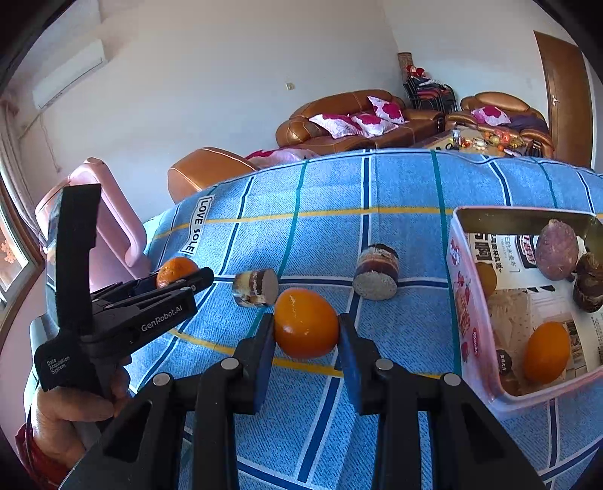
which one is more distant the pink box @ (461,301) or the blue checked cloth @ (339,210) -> The blue checked cloth is more distant.
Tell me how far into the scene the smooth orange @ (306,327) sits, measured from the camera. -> The depth is 4.0 inches.
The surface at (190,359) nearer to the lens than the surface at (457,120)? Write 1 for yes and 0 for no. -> 1
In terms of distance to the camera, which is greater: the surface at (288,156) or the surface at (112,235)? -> The surface at (288,156) is further away.
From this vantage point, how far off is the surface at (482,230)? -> About 6.3 inches.
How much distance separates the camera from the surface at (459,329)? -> Maybe 5.0 inches.
